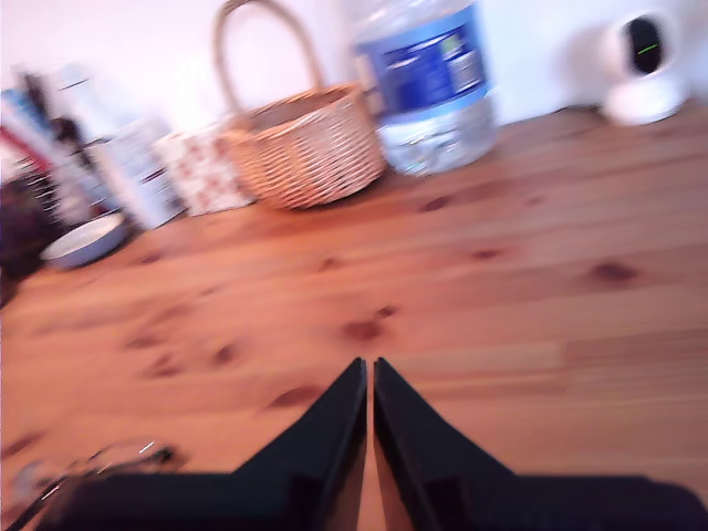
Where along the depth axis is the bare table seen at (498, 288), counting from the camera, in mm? 405 millimetres.
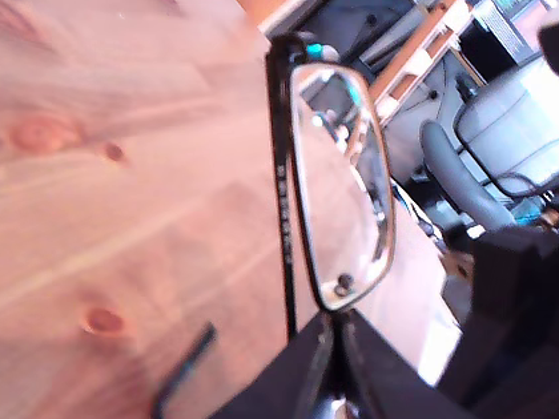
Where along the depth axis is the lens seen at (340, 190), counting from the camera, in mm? 127 millimetres.
